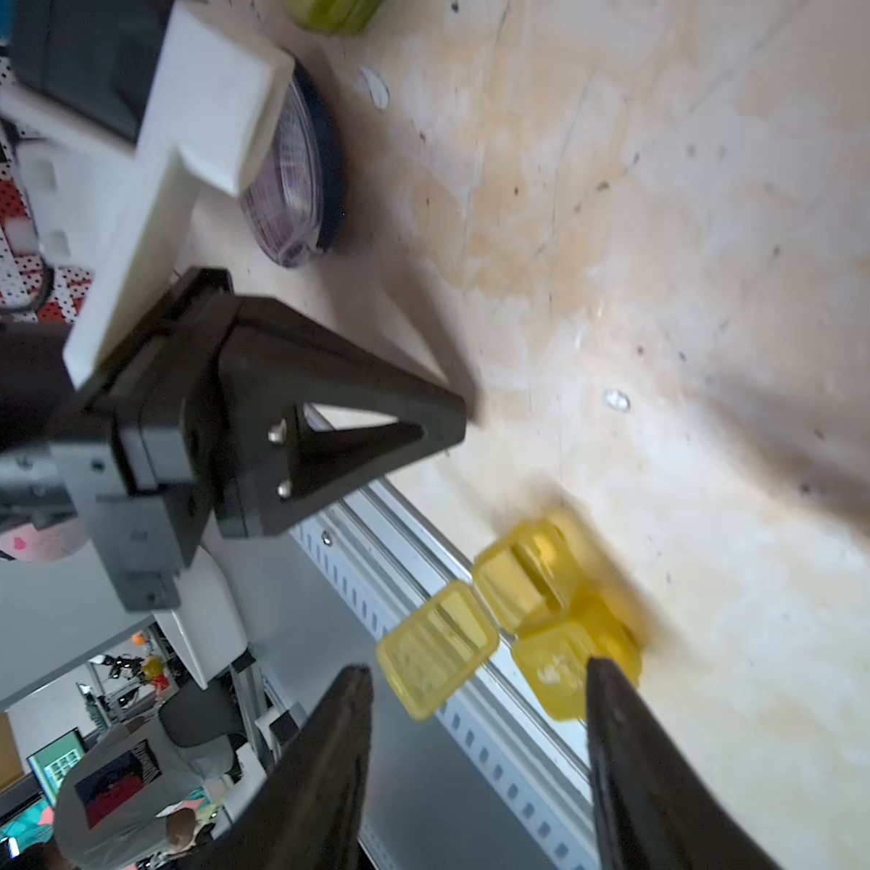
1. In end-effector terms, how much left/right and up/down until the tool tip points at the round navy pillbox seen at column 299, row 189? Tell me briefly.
67 mm left and 81 mm up.
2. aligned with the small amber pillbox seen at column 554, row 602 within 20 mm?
no
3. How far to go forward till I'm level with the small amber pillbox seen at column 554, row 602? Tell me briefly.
About 59 mm, forward only.
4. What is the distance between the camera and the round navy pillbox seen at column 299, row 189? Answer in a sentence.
It's about 185 mm away.
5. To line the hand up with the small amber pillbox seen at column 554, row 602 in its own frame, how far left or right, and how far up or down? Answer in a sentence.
Go 27 mm right and 34 mm down.
